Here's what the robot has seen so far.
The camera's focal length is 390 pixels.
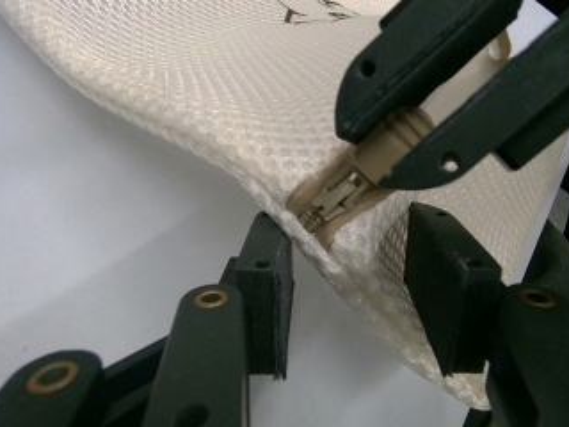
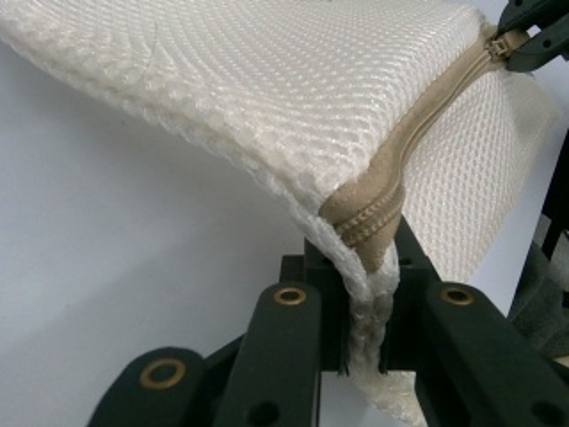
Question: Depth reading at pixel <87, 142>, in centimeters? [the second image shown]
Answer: approximately 11 centimetres

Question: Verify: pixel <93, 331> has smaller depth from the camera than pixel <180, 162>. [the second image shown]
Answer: yes

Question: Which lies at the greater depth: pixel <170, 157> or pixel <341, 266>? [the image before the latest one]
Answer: pixel <170, 157>

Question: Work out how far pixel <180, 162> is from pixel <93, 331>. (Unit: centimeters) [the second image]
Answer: approximately 5 centimetres

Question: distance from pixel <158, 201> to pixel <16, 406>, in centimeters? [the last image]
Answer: approximately 5 centimetres

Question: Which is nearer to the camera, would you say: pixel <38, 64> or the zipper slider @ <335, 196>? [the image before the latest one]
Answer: the zipper slider @ <335, 196>

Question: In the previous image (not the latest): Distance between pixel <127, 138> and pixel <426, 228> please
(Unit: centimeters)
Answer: approximately 11 centimetres

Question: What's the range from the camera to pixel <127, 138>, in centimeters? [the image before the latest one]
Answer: approximately 14 centimetres

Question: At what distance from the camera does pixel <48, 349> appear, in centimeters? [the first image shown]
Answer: approximately 10 centimetres

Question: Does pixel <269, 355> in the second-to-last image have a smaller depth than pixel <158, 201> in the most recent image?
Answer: yes

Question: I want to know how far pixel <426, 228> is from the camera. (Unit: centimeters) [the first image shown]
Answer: approximately 8 centimetres

